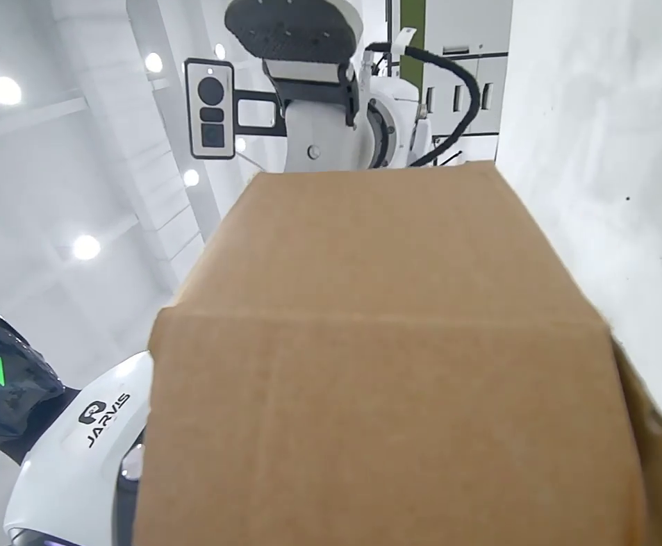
(1) What depth does the camera see the spot at pixel column 133, row 319 at, in m? Format: JSON
Solution: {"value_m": 4.50}
(2) Estimate the true distance between the spot at pixel column 162, row 22 and the spot at pixel column 129, row 134. Use m. Format: JSON
Solution: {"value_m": 1.50}
(3) Estimate depth: the spot at pixel column 580, row 128. Use m. Format: JSON
Solution: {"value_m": 0.28}
(4) please estimate depth for the spot at pixel column 162, row 22
Use m. Format: JSON
Solution: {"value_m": 4.12}
